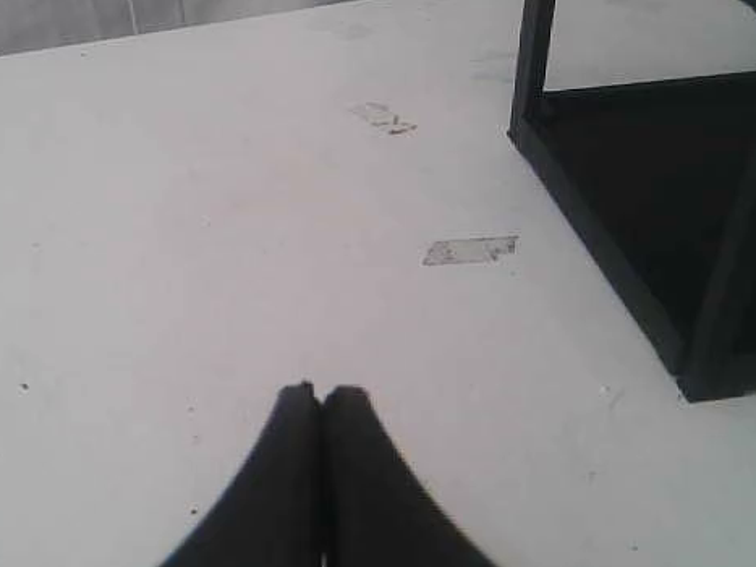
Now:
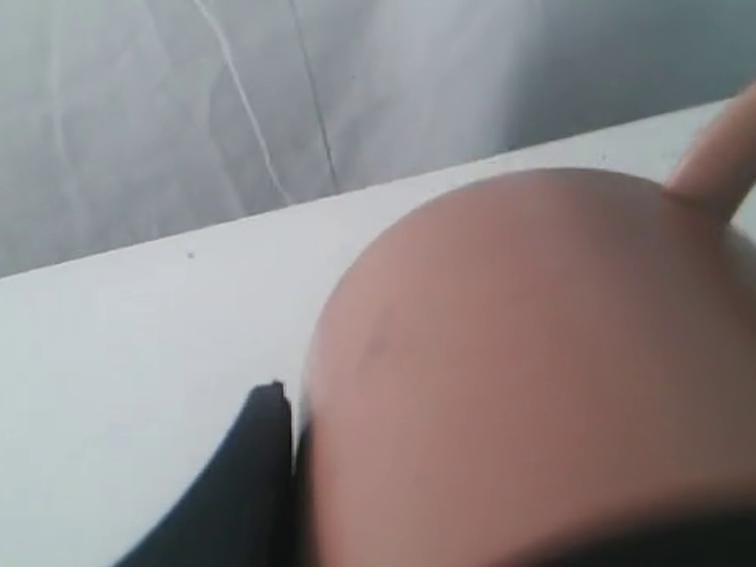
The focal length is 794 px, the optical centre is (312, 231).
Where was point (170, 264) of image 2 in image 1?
[64, 59]
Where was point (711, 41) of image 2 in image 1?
out of view
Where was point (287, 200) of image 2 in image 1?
hidden
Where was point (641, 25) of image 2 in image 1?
out of view
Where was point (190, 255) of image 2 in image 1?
[80, 54]
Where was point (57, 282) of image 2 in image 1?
out of view
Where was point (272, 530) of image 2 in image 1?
on the gripper
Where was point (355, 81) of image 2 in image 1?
out of view
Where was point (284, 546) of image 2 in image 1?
on the gripper
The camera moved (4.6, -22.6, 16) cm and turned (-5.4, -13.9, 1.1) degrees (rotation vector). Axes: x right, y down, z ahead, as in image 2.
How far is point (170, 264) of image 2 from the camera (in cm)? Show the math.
Same point in image 1: (64, 59)
Lens distortion: small
With the camera's turn undone = (64, 59) rotated by (5.4, 13.9, -1.1) degrees = (257, -9)
Disparity in y = -9 - 264 = -273 px
Pixels from centre = -9 - 231 = -240 px
Depth = (focal length × move down - pixels from centre × move ahead) / disparity = (794 × (-22.6) - (-240) × 16) / (-273) = (-17944.4 - (-3840)) / (-273) = -14104.4 / (-273) = 51.7 cm
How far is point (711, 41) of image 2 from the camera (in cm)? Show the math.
Same point in image 1: out of view, so can't triangulate
Depth by eye ≈ 59.3 cm
